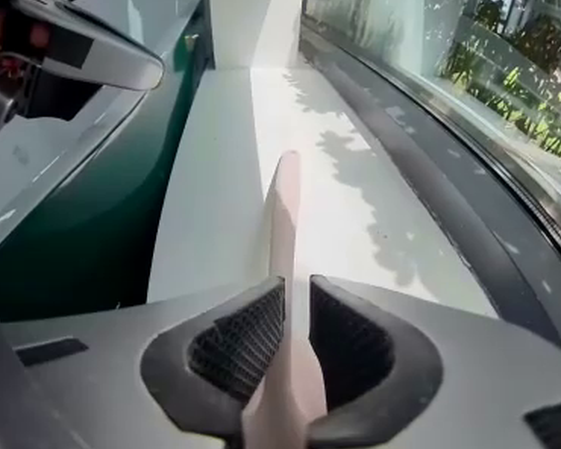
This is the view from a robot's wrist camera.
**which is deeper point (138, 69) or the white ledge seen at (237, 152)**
The white ledge seen at (237, 152).

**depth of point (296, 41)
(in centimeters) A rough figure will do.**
43 centimeters.

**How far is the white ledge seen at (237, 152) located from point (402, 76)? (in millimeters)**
350 millimeters.

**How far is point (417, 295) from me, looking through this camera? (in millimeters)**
174 millimeters.

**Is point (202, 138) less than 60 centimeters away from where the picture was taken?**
Yes.

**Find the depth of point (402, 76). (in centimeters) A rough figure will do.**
34 centimeters.

